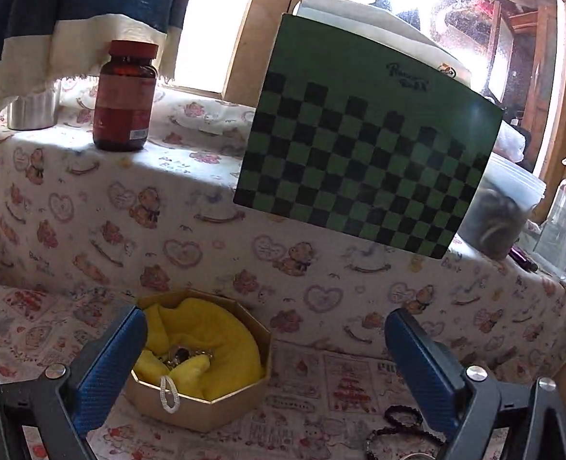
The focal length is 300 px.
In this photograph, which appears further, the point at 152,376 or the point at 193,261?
the point at 193,261

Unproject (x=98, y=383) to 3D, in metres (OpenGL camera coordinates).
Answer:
(-0.051, -0.044, -0.063)

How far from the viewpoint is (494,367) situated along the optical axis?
1.026 ft

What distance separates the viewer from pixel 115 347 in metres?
0.077

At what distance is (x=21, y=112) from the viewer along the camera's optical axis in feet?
0.706

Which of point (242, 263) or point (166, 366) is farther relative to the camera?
point (242, 263)

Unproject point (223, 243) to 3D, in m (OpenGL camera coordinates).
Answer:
(-0.049, -0.012, -0.240)

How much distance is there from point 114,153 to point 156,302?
5.41 inches

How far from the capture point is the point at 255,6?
0.952ft

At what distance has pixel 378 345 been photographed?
29.4 centimetres

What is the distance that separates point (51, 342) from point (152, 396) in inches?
4.61

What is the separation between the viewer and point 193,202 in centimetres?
22.4

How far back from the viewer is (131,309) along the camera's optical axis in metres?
0.094

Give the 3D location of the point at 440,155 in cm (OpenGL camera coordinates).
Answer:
(11.0, 5.1, -18.0)

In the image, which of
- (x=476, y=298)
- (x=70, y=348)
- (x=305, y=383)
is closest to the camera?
(x=70, y=348)

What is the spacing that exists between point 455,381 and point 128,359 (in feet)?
0.337

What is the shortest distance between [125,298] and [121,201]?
0.348 ft

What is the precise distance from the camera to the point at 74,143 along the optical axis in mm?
221

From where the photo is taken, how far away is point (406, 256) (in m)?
0.242

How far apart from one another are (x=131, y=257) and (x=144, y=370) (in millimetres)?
117

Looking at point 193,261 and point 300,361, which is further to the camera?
point 300,361

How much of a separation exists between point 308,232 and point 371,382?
173 millimetres

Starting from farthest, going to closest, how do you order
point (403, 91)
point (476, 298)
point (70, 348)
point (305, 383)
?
point (476, 298) → point (305, 383) → point (70, 348) → point (403, 91)
